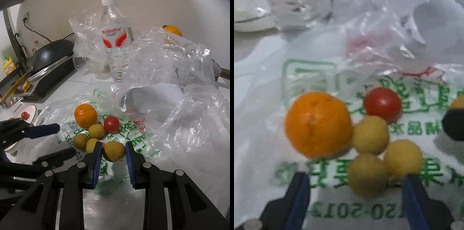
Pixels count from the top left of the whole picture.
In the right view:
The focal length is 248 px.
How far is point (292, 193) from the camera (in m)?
0.099
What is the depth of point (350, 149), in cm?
17.4
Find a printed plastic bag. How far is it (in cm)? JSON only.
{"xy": [372, 208], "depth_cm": 14.5}
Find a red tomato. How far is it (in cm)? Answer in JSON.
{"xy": [383, 103], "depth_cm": 17.2}
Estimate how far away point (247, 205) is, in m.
0.133
